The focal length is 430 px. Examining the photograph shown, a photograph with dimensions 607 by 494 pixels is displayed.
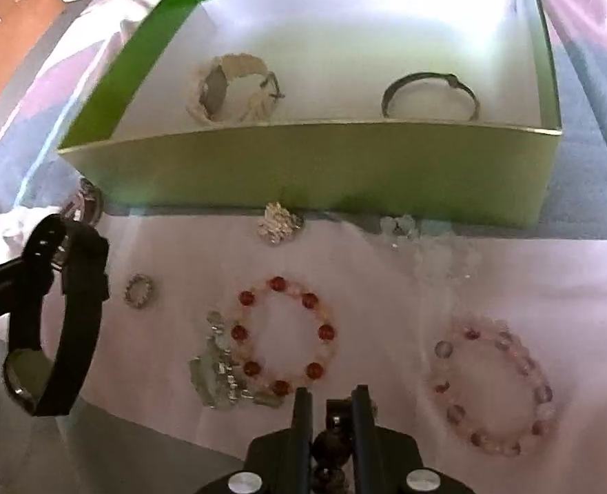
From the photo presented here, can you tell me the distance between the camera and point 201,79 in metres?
0.269

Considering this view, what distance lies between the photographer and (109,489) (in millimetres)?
195

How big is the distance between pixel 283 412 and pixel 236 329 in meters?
0.051

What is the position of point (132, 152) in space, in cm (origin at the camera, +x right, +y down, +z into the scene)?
(-9.4, -5.3, 21.8)

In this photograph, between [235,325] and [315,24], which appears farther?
[315,24]

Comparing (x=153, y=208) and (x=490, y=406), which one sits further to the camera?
(x=153, y=208)

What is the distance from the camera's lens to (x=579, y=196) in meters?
0.188

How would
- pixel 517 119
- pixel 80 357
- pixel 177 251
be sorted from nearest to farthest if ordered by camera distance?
pixel 80 357 < pixel 517 119 < pixel 177 251

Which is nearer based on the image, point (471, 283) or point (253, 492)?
point (253, 492)

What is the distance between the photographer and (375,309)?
19.7cm

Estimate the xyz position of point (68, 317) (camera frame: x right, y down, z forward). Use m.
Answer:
(-0.087, 0.023, 0.137)

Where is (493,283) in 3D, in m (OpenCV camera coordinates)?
(0.089, 0.016, 0.184)

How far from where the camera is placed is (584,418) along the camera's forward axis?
14.1 cm

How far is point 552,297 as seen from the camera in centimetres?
17.1

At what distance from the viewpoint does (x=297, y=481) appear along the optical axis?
72 mm

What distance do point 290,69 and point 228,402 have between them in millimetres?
235

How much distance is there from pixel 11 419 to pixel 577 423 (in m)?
0.358

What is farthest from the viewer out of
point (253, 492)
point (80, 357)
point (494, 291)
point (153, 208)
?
point (153, 208)

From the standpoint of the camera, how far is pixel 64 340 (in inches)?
5.36

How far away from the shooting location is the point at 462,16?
27.6 centimetres

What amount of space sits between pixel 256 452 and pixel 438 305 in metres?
0.130

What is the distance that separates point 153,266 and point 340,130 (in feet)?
0.503

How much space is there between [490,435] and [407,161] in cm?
12.1
